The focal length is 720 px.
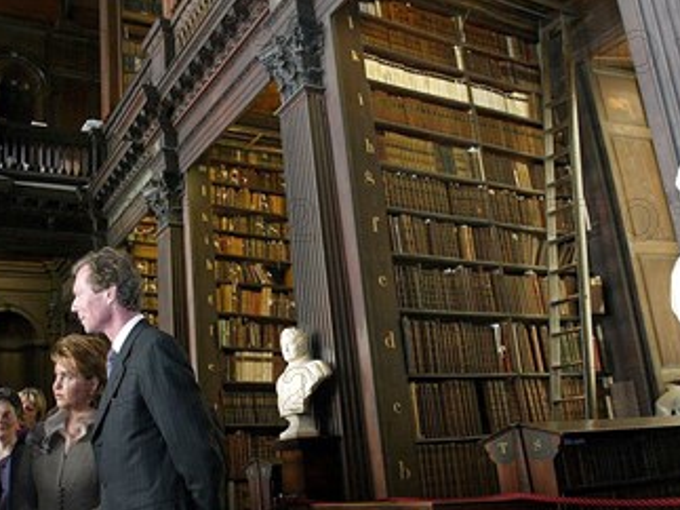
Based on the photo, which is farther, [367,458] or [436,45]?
[436,45]

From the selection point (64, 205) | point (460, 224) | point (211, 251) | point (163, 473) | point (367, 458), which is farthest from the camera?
point (64, 205)

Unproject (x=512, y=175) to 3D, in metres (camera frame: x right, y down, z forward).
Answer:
(1.06, -0.49, 4.75)

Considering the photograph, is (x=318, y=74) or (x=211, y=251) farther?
(x=211, y=251)

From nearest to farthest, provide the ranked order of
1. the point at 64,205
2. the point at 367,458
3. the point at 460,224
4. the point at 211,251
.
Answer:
1. the point at 367,458
2. the point at 460,224
3. the point at 211,251
4. the point at 64,205

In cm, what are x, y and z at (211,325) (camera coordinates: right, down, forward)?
(-96, 53, 532)

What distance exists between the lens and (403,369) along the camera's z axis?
3695mm

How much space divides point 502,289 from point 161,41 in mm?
3484

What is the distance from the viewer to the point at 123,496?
5.32 feet

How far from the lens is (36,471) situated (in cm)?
204

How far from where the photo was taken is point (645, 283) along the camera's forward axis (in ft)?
15.4

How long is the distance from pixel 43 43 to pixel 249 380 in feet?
24.4

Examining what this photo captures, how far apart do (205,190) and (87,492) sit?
391cm

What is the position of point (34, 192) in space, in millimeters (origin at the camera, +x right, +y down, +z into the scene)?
(-3339, -686, 7558)

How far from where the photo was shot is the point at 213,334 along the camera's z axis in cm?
532

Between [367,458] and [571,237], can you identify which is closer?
[367,458]

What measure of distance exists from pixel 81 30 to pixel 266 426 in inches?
308

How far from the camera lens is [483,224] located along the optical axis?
4437mm

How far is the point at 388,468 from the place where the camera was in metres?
3.45

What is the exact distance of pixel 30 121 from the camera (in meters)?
9.88

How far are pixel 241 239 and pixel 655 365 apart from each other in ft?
9.86

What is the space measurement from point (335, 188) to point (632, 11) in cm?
179

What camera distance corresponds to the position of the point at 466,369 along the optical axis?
4.00m
